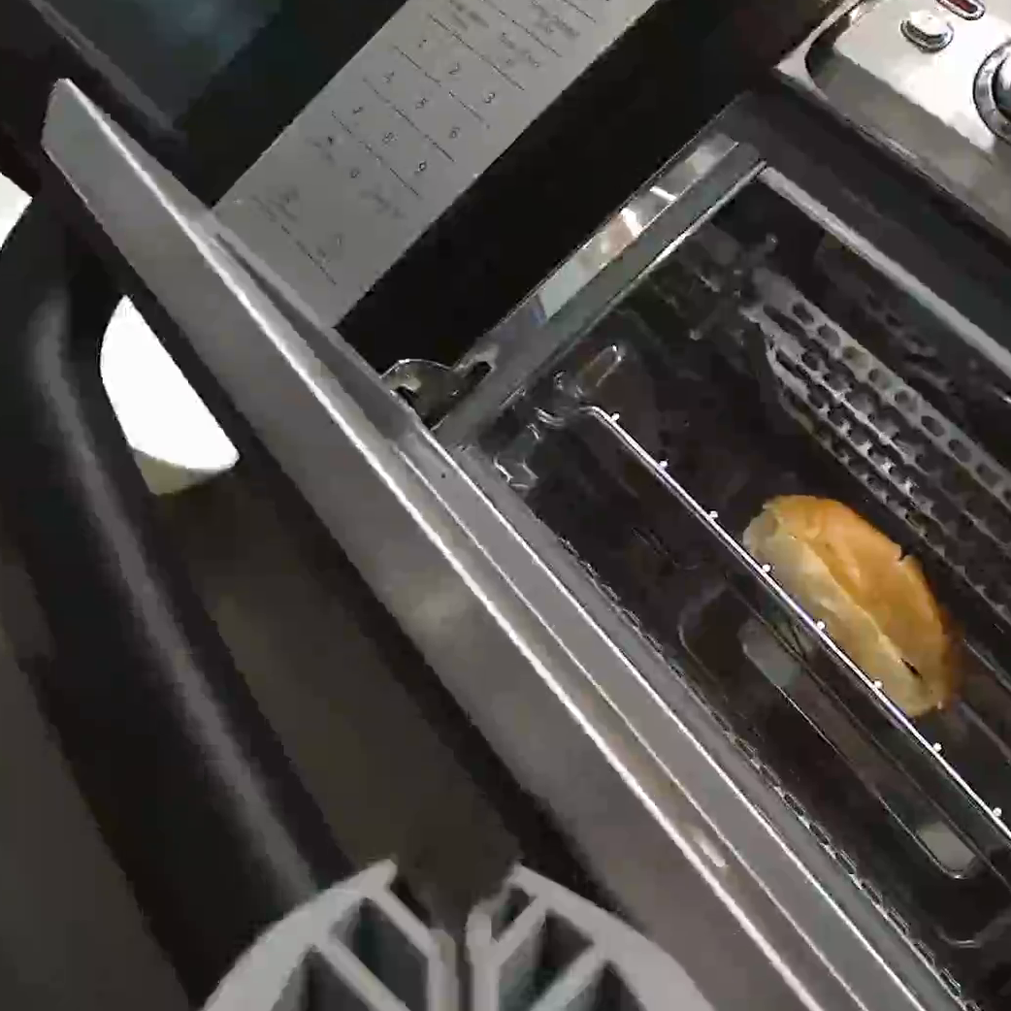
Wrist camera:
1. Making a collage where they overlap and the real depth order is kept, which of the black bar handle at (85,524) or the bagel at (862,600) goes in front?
the black bar handle
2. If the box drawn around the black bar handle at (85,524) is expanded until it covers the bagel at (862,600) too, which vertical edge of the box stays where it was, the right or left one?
left
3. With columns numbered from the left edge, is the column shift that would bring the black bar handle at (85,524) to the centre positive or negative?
positive
